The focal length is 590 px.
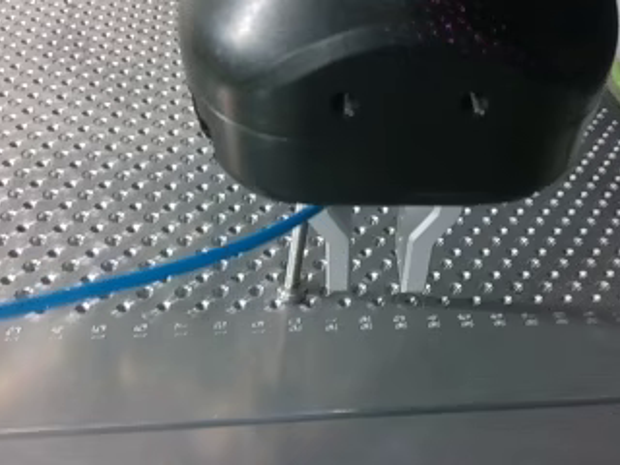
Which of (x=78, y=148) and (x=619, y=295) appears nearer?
(x=619, y=295)

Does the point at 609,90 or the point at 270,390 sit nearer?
the point at 270,390

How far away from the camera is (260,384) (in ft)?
0.95

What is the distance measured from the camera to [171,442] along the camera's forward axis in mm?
264

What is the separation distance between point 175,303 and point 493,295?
18.7 centimetres

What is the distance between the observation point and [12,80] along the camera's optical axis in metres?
0.45

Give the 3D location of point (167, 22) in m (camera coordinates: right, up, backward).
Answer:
(-0.130, 0.192, -0.551)

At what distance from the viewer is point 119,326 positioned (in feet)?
1.00

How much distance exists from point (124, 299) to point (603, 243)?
0.32 metres

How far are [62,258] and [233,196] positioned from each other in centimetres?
11.0

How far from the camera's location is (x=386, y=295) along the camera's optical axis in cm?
34.2

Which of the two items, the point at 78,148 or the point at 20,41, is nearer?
the point at 78,148

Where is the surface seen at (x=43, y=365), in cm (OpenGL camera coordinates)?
(-12.7, -6.3, -28.5)

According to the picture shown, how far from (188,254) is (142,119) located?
142mm

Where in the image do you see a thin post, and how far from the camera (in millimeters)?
(297, 256), 312 millimeters

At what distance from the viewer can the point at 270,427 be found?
274 millimetres

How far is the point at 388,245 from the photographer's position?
37.2 centimetres

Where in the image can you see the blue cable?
[109, 285]

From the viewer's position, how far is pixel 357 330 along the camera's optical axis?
321 mm
